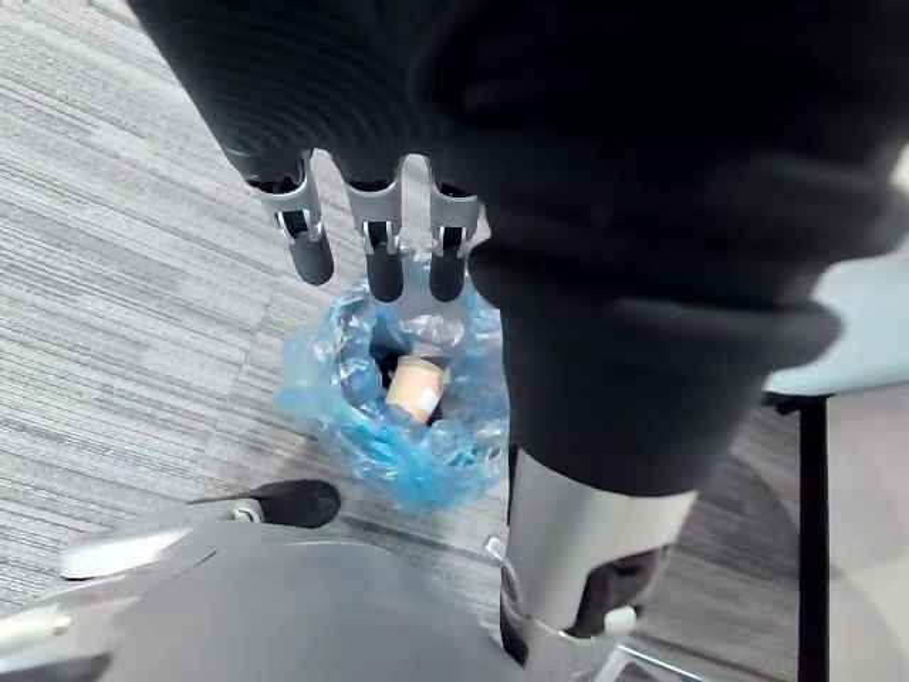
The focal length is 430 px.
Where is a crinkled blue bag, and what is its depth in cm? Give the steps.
Pixel: (446, 462)
Edges: (337, 301), (493, 482)
Span in pixels = √((493 − 337)² + (482 − 301)²) = 239 px
Actual span ≈ 21.1 cm
Distance from the camera = focal length × actual span ÷ span in pixels = 430 × 21.1 ÷ 239 = 38.0 cm
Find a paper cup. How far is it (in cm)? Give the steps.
Pixel: (418, 382)
Edges: (394, 376), (439, 399)
Span in pixels = √((439 − 394)² + (399 − 376)²) = 51 px
Actual span ≈ 7.2 cm
Distance from the camera = focal length × actual span ÷ span in pixels = 430 × 7.2 ÷ 51 = 60.7 cm
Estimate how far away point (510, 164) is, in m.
0.05
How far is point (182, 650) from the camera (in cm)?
9.2
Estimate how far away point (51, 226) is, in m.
0.52
